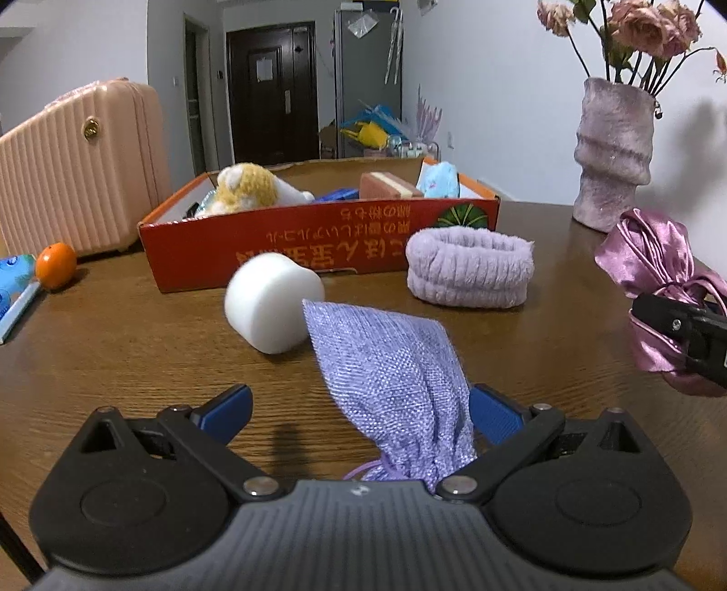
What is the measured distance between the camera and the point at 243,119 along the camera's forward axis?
3.917 m

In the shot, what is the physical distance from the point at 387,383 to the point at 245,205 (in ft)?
0.750

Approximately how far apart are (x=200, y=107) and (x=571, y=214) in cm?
395.3

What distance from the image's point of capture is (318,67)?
12.010 feet

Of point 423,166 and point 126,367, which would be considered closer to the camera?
point 126,367

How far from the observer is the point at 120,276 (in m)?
0.323

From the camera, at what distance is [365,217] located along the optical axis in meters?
0.275

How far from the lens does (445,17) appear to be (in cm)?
132.4

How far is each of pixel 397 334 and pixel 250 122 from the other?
476.7 cm

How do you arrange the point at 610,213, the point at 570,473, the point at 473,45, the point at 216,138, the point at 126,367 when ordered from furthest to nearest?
1. the point at 216,138
2. the point at 473,45
3. the point at 610,213
4. the point at 126,367
5. the point at 570,473

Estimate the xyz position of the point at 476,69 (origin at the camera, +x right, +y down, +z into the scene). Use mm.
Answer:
(502, -1021, 1167)

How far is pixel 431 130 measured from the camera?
1897 millimetres

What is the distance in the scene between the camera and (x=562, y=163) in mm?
791

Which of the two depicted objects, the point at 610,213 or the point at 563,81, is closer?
the point at 610,213

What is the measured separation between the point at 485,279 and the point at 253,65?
476.4 cm

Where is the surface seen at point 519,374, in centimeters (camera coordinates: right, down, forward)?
(10.1, 4.5, 19.9)

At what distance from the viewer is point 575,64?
60.4 cm

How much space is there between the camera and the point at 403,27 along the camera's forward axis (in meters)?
2.086

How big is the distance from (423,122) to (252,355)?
2222 millimetres

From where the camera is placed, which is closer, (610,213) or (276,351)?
(276,351)

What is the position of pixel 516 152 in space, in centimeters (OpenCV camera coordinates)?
(54.7, -53.5, 103.2)

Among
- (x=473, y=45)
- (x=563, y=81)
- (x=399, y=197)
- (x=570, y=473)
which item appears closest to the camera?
(x=570, y=473)

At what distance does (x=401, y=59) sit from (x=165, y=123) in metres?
2.042
